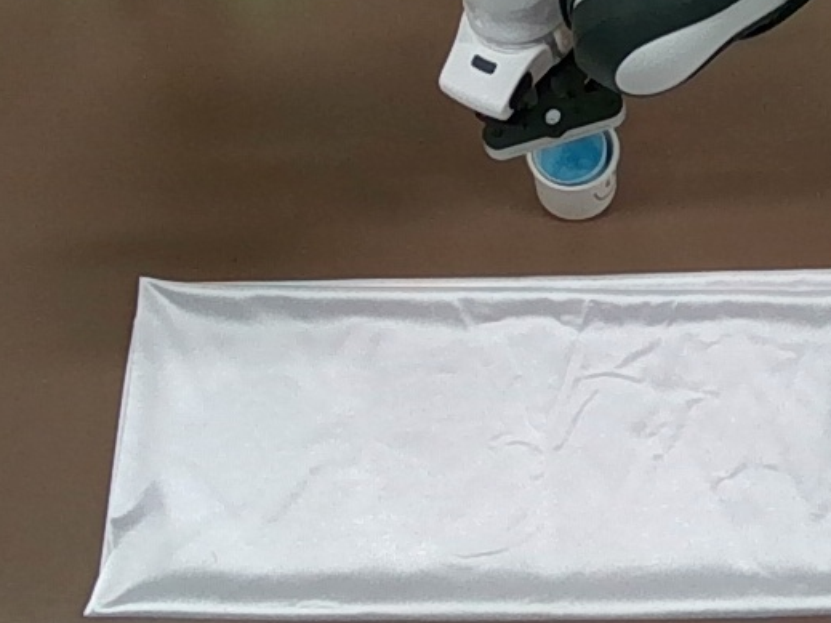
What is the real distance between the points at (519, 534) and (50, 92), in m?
0.75
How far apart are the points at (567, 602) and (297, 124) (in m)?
0.61
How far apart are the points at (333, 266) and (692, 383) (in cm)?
40.3
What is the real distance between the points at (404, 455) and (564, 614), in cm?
22.4
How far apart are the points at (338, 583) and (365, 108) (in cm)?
52.8
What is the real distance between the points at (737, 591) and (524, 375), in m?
0.30
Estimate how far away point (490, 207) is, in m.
1.16
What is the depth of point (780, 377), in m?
1.08
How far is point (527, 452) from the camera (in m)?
1.06
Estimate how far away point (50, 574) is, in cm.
103.8
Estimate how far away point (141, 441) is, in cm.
106.5
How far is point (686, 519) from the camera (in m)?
1.04
